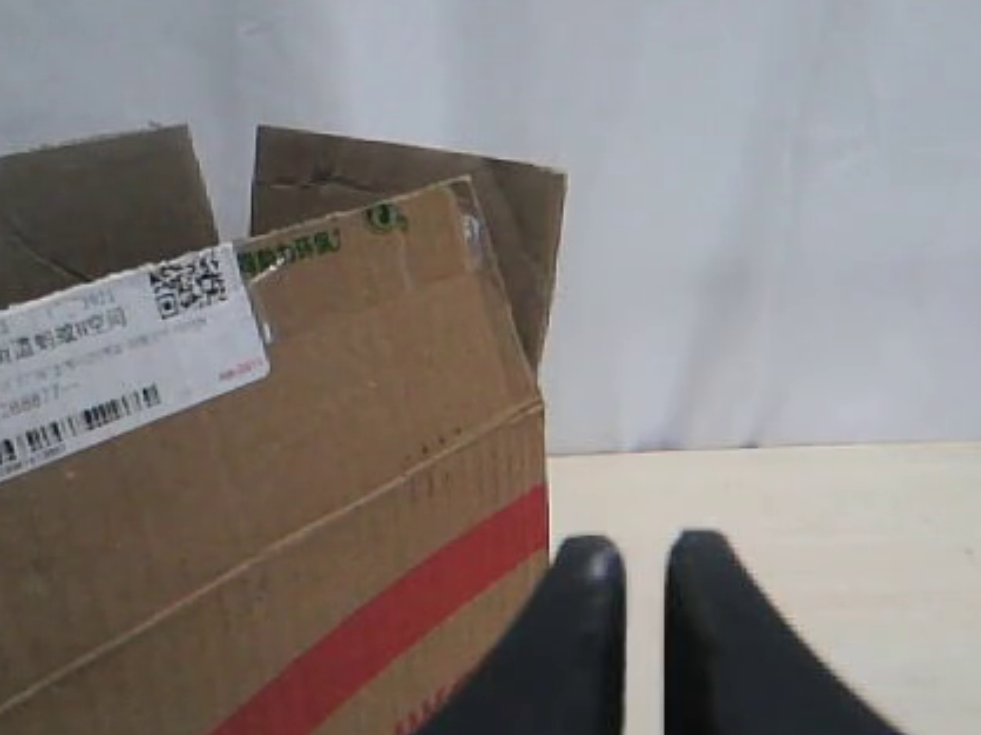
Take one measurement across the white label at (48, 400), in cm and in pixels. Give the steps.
Physical span ~ 3.0 cm
Edge pixels: (12, 305), (69, 454)
Span in pixels = sqrt((69 - 12)**2 + (454 - 305)**2) = 160 px
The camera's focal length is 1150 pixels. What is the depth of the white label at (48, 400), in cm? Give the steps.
Distance = focal length * physical span / span in pixels = 1150 * 3.0 / 160 = 21.6 cm
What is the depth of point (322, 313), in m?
0.275
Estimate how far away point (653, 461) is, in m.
0.711
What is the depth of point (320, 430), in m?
0.274
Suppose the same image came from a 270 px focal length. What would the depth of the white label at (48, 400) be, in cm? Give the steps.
Distance = focal length * physical span / span in pixels = 270 * 3.0 / 160 = 5.1 cm
